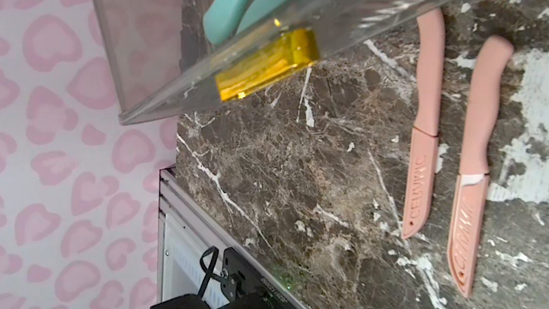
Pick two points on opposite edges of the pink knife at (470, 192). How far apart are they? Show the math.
True size ≈ 16.3 cm
Opposite edges: (455, 279), (497, 36)
Size in the image = sqrt((497 - 455)^2 + (279 - 36)^2) = 247 px
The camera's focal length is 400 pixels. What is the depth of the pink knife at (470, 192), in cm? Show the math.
Distance from the camera = focal length * true size / size in the image = 400 * 16.3 / 247 = 26.4 cm
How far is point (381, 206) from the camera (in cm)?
34.7
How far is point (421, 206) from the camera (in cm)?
31.1
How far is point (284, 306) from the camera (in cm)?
46.0
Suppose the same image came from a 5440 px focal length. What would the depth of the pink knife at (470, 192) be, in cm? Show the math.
Distance from the camera = focal length * true size / size in the image = 5440 * 16.3 / 247 = 359.0 cm
